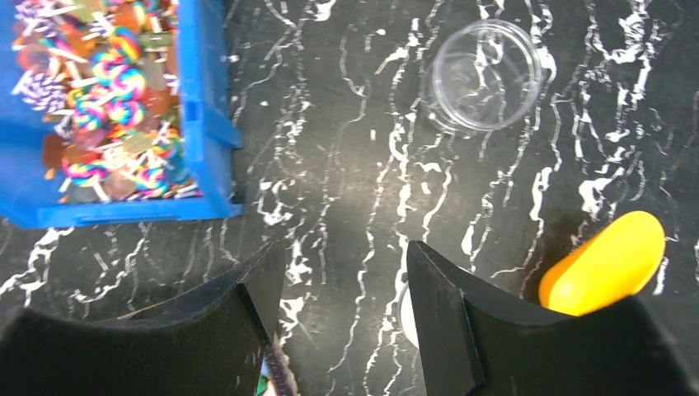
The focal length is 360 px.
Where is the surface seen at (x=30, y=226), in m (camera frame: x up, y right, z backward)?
(-0.018, -0.232, -0.256)

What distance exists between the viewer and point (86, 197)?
0.280 m

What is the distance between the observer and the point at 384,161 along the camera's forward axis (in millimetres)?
331

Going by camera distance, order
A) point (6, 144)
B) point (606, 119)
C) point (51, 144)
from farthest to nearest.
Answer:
point (606, 119), point (51, 144), point (6, 144)

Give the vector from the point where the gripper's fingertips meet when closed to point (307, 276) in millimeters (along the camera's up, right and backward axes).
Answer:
(-50, -37, -179)

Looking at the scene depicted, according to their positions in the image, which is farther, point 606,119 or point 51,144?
point 606,119

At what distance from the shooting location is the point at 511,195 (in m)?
0.339

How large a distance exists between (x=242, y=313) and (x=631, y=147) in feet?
1.323

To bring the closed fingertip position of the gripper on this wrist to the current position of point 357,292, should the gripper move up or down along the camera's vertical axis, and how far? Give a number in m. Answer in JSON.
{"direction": "down", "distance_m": 0.065}

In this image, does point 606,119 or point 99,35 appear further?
point 606,119

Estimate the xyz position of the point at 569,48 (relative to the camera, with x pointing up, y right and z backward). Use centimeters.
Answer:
(14.7, 21.1, -34.0)

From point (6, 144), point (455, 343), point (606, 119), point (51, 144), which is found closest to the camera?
point (455, 343)

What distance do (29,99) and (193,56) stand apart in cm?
14.0

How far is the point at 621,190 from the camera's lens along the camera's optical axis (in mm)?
345

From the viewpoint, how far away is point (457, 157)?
335mm

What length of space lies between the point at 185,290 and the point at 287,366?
0.116m

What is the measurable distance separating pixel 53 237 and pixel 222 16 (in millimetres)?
246

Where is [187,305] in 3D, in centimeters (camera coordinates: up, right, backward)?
(-2.4, -3.7, -8.1)

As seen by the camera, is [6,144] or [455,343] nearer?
[455,343]

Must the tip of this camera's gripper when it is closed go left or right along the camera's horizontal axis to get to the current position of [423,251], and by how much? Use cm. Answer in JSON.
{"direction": "right", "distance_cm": 2.7}

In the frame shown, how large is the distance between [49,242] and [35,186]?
3.20 inches

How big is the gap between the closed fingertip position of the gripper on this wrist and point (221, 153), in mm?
172

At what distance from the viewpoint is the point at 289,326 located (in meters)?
0.327

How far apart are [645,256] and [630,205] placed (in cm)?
7.4

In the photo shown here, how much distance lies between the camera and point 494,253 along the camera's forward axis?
338 mm

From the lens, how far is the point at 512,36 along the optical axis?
1.037 ft

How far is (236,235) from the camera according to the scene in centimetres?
32.3
